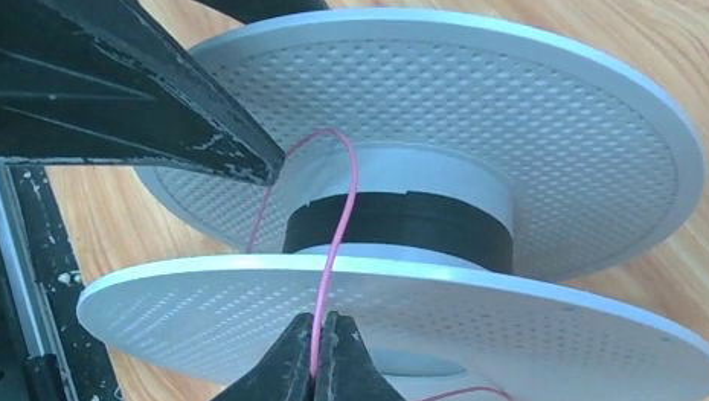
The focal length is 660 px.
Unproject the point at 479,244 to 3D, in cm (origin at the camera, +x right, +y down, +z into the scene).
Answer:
(3.4, 1.2, 17.8)

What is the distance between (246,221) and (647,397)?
5.36 inches

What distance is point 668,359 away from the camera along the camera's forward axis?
15.4cm

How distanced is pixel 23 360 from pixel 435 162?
12.19 inches

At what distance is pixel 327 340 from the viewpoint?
0.12 metres

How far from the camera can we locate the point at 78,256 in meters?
0.41

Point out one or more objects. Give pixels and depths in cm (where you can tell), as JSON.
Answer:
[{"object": "cable", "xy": [346, 211]}, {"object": "spool", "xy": [557, 104], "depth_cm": 17.0}]

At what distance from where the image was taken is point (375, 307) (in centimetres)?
14.9

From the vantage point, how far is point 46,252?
1.407 feet

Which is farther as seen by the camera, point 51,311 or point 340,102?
point 51,311

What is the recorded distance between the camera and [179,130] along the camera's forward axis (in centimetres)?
15.6

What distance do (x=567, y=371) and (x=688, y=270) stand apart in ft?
0.52

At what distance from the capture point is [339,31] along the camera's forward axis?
159 mm

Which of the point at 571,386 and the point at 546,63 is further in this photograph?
the point at 571,386

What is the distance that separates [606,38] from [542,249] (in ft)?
0.62

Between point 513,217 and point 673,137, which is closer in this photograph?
point 673,137

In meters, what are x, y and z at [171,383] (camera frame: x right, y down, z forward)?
(-0.100, 0.100, 0.348)

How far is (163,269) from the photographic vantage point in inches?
5.69
